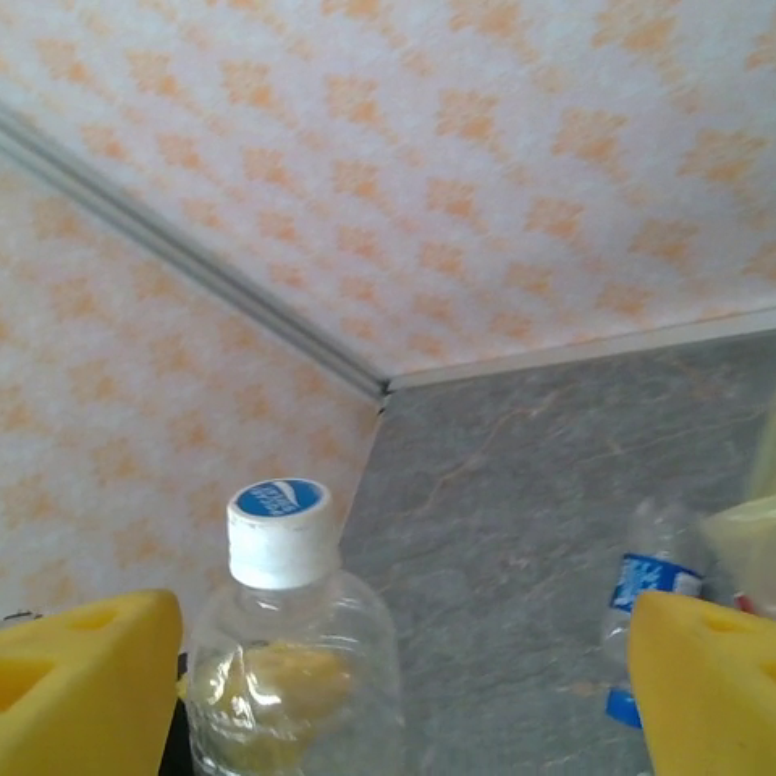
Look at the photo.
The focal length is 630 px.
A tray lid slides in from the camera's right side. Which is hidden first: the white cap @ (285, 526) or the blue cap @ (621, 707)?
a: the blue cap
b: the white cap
a: the blue cap
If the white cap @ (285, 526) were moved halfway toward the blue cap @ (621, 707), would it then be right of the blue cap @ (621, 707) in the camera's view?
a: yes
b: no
b: no
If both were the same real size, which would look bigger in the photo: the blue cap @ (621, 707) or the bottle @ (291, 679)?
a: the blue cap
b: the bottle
b: the bottle
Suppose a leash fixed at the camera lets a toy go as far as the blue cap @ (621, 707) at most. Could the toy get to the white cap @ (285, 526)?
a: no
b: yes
b: yes
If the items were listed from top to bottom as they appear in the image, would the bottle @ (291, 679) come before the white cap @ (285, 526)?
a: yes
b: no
b: no
